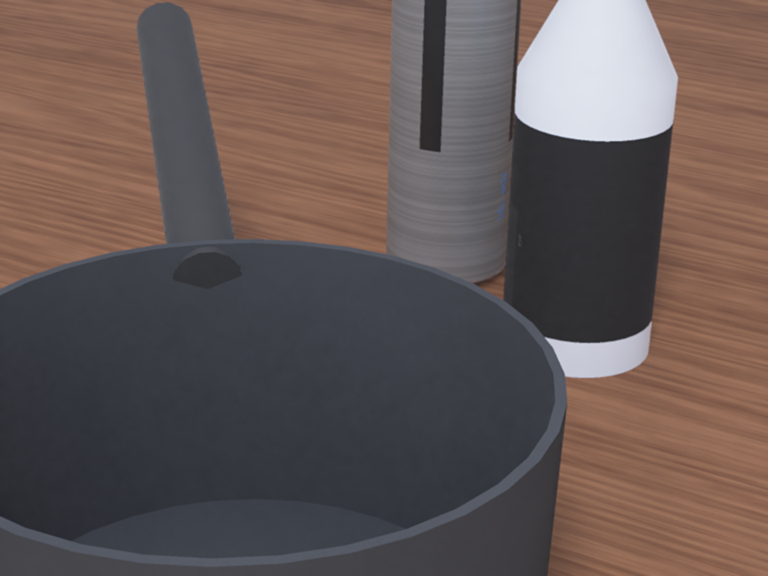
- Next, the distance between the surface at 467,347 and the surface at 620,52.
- I'd say 15.2 centimeters.
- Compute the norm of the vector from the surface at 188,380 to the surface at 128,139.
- Somewhere around 36.4 centimeters.
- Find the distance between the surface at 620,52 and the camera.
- I'd estimate 55.0 centimeters.
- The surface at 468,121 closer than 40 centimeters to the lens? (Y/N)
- N
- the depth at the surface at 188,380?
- Estimated at 48.8 centimeters.
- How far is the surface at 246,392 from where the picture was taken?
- I'd estimate 49.3 centimeters.
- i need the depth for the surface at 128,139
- 82.7 centimeters or so.
